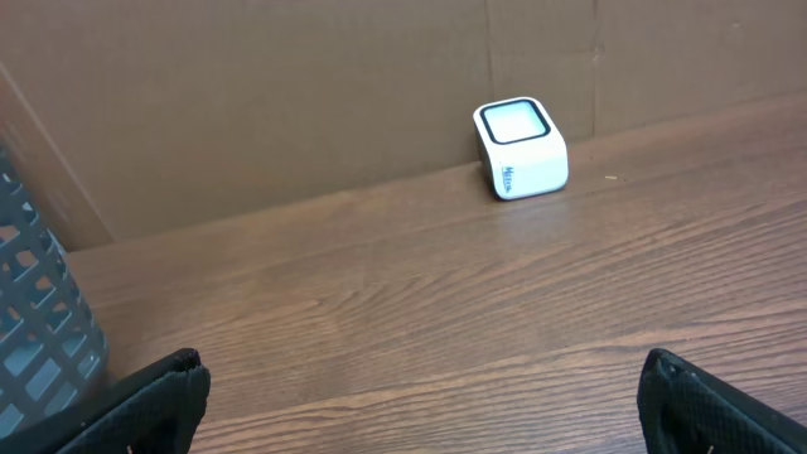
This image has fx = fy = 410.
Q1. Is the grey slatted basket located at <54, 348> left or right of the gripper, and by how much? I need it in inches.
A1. Left: 9.6 inches

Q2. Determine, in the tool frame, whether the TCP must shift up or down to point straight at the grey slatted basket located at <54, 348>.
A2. Down

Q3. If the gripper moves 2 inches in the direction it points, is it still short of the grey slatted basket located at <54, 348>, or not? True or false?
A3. True

